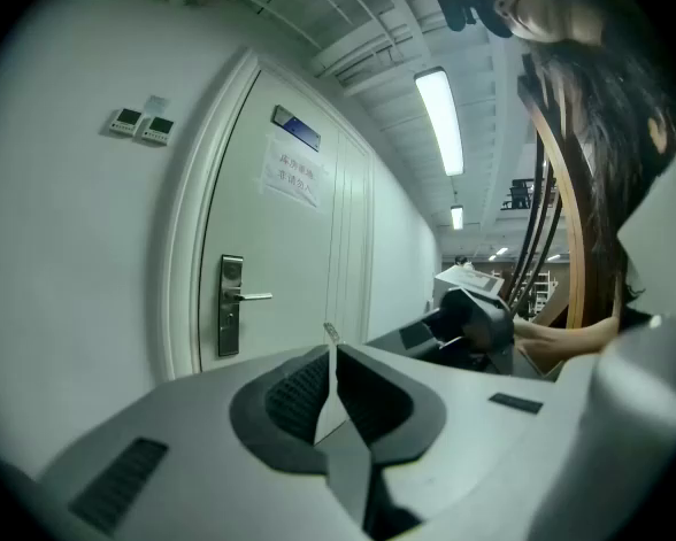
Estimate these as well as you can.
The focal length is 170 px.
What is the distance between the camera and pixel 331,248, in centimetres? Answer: around 86.8 centimetres
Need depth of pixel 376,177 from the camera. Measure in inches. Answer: around 49.5 inches
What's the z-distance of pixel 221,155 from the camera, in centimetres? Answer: around 42.5 centimetres
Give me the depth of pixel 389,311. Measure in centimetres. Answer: around 149.6 centimetres
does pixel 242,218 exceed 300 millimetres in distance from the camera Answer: yes
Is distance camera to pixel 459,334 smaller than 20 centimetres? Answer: yes
